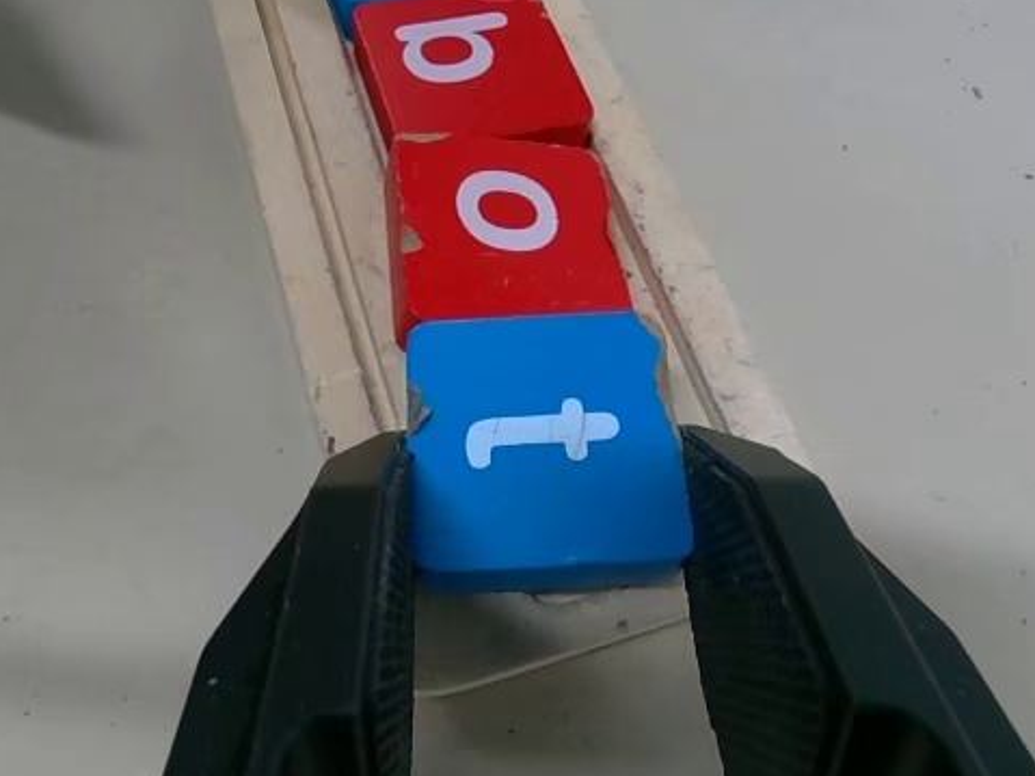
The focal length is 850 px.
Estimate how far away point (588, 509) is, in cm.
8.7
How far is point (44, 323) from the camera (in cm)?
11.8
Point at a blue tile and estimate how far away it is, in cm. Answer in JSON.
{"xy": [547, 478], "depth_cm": 8.8}
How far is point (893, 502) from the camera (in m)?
0.114
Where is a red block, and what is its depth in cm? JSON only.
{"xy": [469, 61], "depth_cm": 12.5}
